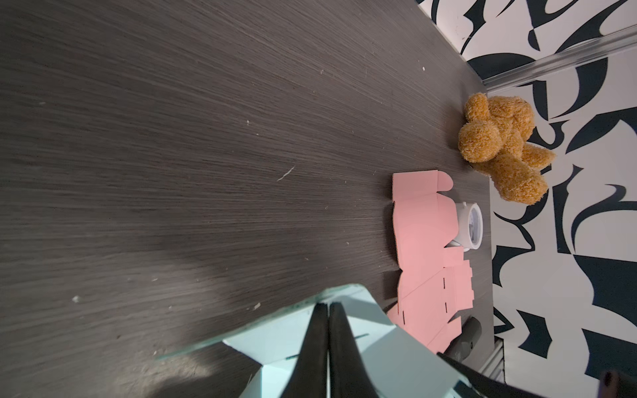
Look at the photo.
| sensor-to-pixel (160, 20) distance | 0.162m |
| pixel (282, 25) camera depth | 0.228m |
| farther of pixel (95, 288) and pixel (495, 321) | pixel (495, 321) |
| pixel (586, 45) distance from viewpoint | 0.550m |
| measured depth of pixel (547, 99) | 0.619m |
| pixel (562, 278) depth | 0.574m |
